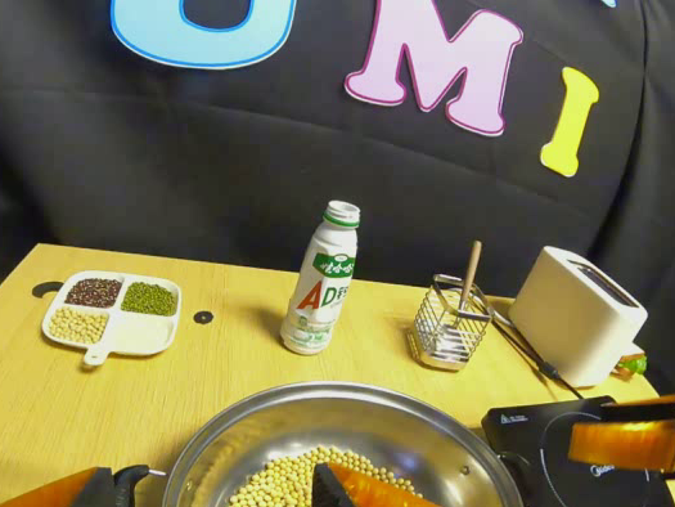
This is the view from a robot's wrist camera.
Operator: Point to a desk, then give the depth in meters. Return JSON.
Robot: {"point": [3, 418], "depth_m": 0.25}
